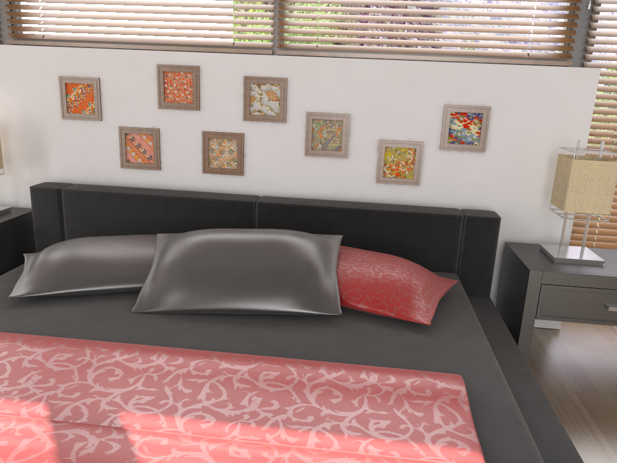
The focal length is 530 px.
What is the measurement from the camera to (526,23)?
8.21 feet

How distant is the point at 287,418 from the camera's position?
1.23 meters

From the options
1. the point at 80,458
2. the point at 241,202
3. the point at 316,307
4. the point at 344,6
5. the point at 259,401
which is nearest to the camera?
the point at 80,458

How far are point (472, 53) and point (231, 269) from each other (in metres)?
1.61

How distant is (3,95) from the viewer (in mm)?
2590

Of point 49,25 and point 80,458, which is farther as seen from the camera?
point 49,25

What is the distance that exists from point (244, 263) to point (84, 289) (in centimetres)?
58

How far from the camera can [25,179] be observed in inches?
106

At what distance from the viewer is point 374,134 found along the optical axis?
2442mm

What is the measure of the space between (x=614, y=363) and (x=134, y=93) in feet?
8.04

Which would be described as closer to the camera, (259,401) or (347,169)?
(259,401)

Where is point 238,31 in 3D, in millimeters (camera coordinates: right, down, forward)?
(-345, -989, 2646)

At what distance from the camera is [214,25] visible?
2721 mm

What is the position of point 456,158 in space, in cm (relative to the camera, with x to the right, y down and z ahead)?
(67, -33, 243)

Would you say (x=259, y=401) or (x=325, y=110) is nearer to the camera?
(x=259, y=401)

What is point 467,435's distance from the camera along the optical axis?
1204 millimetres

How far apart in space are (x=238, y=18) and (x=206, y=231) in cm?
128

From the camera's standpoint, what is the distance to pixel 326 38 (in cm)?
263

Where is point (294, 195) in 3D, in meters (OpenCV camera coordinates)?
(-0.06, -0.17, 2.56)

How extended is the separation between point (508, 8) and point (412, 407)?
2012 mm

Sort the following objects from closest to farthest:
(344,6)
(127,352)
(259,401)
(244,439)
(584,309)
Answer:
(244,439) < (259,401) < (127,352) < (584,309) < (344,6)

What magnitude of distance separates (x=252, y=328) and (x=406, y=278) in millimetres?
579

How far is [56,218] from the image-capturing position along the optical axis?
252 centimetres
